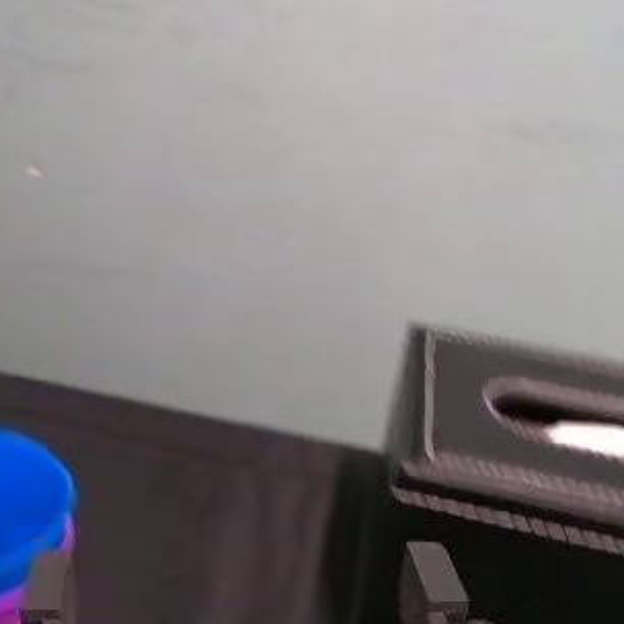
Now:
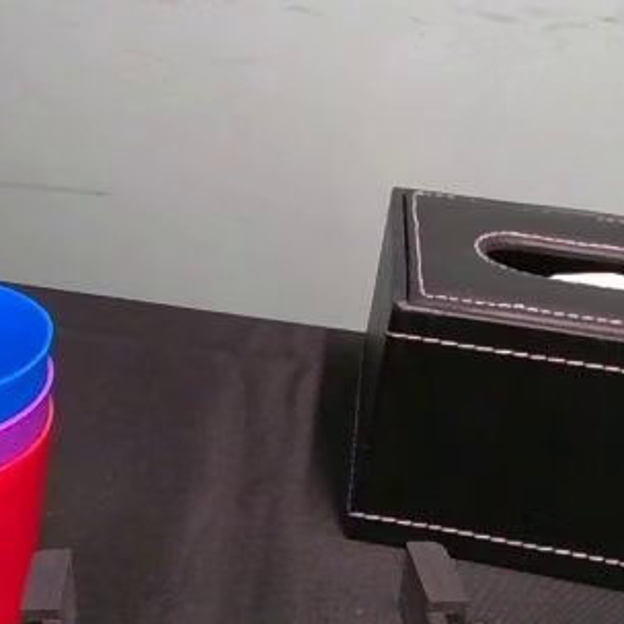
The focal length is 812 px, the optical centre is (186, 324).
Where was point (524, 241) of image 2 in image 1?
[532, 389]
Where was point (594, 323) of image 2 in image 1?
[592, 500]
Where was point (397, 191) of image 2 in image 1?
[412, 327]
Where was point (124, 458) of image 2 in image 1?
[136, 580]
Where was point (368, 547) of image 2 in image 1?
out of view
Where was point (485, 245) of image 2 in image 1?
[494, 394]
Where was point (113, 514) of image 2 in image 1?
out of view
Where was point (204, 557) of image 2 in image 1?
out of view
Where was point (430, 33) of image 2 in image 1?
[457, 145]
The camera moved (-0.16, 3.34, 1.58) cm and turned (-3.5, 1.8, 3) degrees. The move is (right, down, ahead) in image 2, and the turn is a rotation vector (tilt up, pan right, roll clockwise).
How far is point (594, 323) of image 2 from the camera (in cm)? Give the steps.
Same point in image 1: (592, 500)
Lens distortion: small
Corrected for the turn = (592, 500) rotated by (3.5, -1.8, -3) degrees = (564, 426)
Disparity in y = 426 − 323 = 103 px
Pixels from centre = 426 − 324 = 102 px
Depth = (focal length × move down − pixels from centre × move ahead) ÷ disparity = (812 × 3.34 − 102 × 1.58) ÷ 103 = (2712.08 − 161.16) ÷ 103 = 2550.92 ÷ 103 = 24.8 cm
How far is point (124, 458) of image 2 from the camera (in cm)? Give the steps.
Same point in image 1: (136, 580)
Lens distortion: small
Corrected for the turn = (136, 580) rotated by (3.5, -1.8, -3) degrees = (123, 530)
Disparity in y = 530 − 458 = 72 px
Pixels from centre = 530 − 324 = 206 px
Depth = (focal length × move down − pixels from centre × move ahead) ÷ disparity = (812 × 3.34 − 206 × 1.58) ÷ 72 = (2712.08 − 325.48) ÷ 72 = 2386.6 ÷ 72 = 33.1 cm
